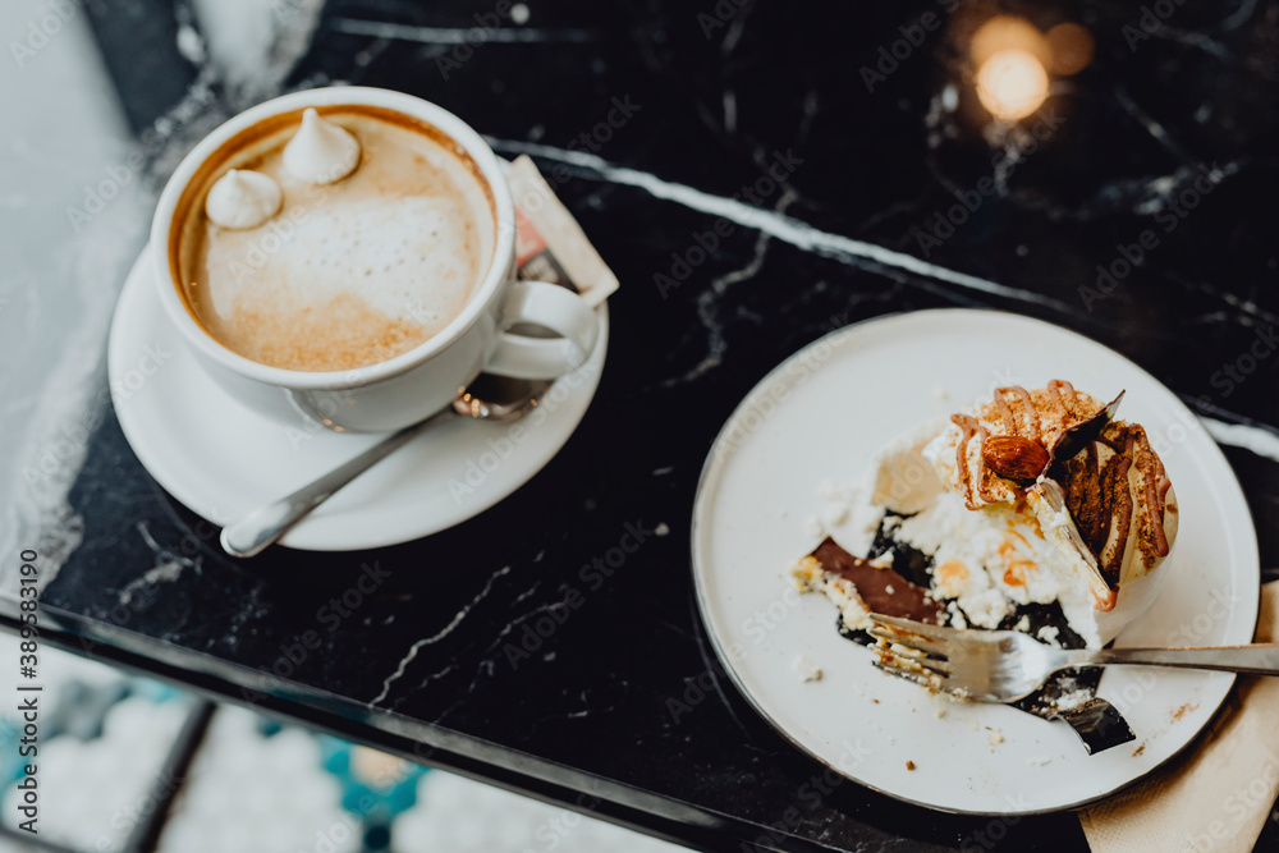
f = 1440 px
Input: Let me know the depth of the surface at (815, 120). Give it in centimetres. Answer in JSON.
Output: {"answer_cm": 53.0}
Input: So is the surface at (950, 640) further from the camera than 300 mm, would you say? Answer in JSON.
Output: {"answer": true}
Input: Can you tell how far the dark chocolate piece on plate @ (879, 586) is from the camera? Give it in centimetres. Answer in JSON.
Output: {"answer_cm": 44.5}
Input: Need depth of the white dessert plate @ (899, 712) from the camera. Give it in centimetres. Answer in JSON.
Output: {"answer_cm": 42.9}
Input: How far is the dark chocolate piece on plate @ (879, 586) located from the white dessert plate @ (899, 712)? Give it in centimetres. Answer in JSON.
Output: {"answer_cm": 4.0}
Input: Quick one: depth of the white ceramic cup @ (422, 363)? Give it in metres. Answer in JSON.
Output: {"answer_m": 0.406}
